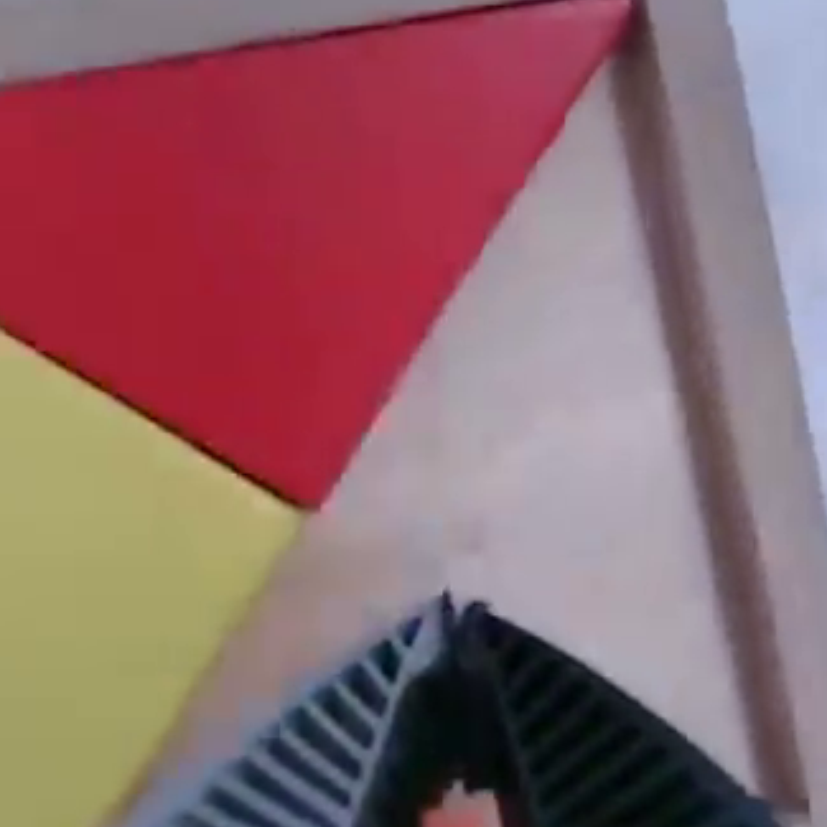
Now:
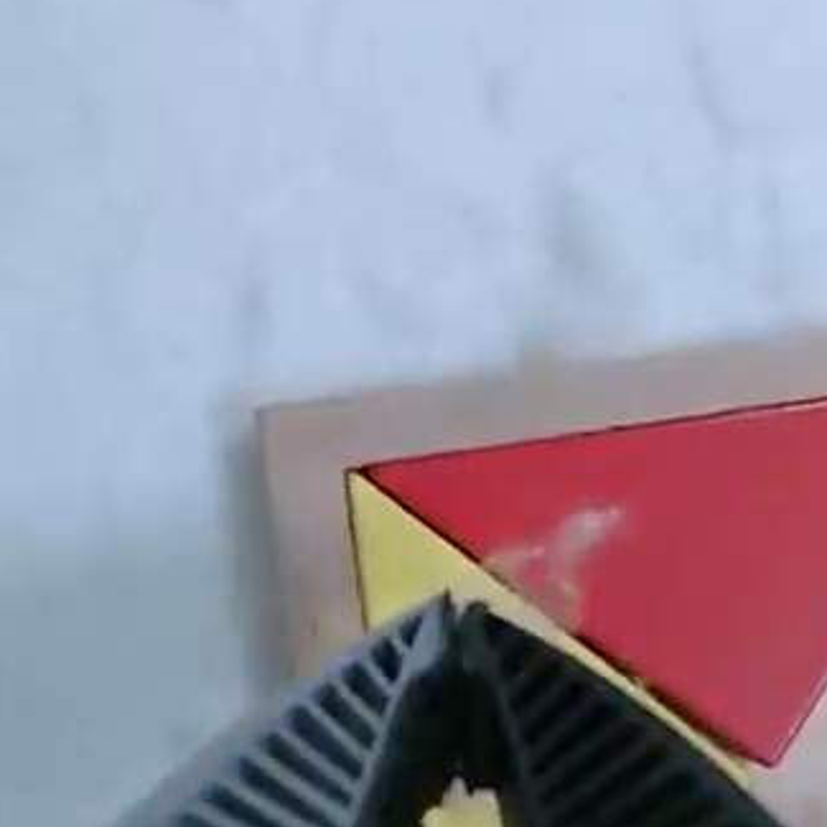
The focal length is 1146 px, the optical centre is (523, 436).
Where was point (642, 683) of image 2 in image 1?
[156, 406]
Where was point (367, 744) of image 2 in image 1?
on the gripper
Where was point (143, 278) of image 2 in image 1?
out of view
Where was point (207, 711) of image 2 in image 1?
out of view
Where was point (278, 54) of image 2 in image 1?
out of view
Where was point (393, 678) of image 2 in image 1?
on the gripper
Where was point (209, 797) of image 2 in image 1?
on the gripper
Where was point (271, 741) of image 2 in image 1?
on the gripper
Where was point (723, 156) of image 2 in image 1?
out of view
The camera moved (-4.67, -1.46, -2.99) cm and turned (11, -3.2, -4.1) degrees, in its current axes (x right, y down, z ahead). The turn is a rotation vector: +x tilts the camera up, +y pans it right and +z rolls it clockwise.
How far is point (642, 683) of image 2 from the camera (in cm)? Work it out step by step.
Same point in image 1: (156, 406)
Lens distortion: small
With the camera's turn undone = (156, 406) rotated by (-11, 3.2, 4.1) degrees = (217, 602)
Parallax in x = 217 - 642 = -425 px
Pixels from centre = 217 - 523 = -306 px
Depth = (focal length · move right - pixels from centre · move ahead) / parallax = (1146 · (-4.67) - (-306) · (-2.99)) / (-425) = (-5351.82 - 914.94) / (-425) = -6266.76 / (-425) = 14.7 cm
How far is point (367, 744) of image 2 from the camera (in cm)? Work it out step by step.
Same point in image 1: it moves with the camera, so can't triangulate
Depth ≈ 10.3 cm
